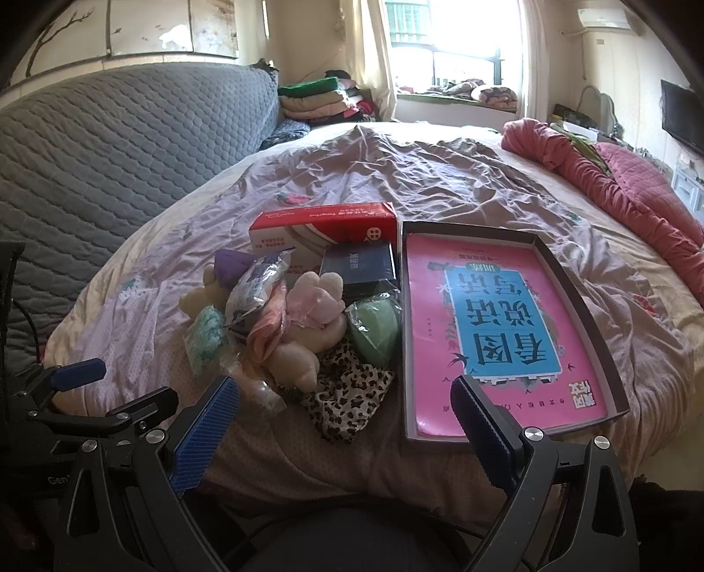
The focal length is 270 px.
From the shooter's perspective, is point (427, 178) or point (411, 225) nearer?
point (411, 225)

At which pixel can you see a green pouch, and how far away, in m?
(379, 335), 0.214 m

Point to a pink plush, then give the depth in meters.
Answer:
[315,302], 0.222 meters

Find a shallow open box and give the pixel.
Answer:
(582, 310)

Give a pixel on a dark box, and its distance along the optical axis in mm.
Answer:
(357, 264), 266 mm

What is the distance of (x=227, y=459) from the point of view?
0.188 meters

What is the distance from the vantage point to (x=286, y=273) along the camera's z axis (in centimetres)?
33.0

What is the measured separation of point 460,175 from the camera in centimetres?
64.4

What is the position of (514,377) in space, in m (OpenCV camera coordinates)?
(0.155, 0.071, 0.211)

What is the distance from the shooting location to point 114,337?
0.920ft

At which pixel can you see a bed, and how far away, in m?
(440,185), 0.567 m

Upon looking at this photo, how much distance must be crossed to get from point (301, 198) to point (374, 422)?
51.5 centimetres

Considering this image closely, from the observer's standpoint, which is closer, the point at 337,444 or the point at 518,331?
the point at 337,444

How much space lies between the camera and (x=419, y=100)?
225.1 centimetres

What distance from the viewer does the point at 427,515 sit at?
160 millimetres

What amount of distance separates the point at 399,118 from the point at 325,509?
311.2cm

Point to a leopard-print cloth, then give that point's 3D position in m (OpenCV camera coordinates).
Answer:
[348,396], at (0.001, 0.072, 0.196)

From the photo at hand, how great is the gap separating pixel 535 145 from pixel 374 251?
1.088 meters

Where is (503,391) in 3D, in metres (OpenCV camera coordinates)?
(0.139, 0.080, 0.203)

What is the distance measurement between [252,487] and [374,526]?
0.359 ft

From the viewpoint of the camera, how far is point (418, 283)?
1.033 feet

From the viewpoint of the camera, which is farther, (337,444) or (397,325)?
(397,325)

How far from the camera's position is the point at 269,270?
260mm
